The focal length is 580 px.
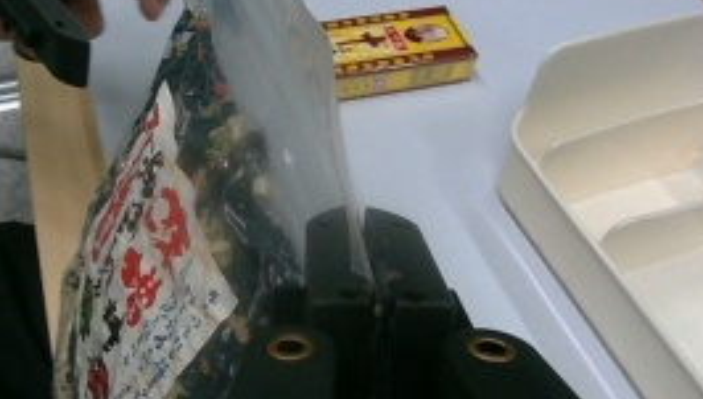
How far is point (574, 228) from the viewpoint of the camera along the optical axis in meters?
0.291

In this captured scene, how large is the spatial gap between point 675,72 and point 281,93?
305 millimetres

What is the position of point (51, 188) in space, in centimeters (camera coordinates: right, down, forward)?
(-18.8, -0.7, 34.5)

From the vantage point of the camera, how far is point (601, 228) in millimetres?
348

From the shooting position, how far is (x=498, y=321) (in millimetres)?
307

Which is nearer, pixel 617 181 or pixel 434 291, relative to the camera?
pixel 434 291

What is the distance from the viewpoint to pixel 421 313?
0.256 feet

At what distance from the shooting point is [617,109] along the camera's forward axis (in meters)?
0.359

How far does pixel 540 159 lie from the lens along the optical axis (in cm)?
30.9

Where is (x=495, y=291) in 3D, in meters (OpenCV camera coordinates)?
(0.077, 0.051, 0.317)

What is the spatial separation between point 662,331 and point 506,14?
0.305 metres

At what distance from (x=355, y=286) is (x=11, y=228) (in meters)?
0.362

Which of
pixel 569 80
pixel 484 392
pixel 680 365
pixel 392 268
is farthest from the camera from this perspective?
pixel 569 80

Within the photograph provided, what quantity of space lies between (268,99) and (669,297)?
28.0 cm

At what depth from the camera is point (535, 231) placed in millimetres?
327

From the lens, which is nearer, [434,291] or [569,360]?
[434,291]

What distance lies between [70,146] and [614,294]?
32.9cm

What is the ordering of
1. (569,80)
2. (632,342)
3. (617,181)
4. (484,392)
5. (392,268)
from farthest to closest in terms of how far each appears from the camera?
(617,181)
(569,80)
(632,342)
(392,268)
(484,392)

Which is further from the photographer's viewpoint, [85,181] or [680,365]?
[85,181]

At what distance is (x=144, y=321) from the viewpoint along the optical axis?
14.1cm

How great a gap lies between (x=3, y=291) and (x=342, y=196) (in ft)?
0.989

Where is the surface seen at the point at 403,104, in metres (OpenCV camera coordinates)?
(0.034, -0.065, 0.404)

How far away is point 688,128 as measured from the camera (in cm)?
34.5
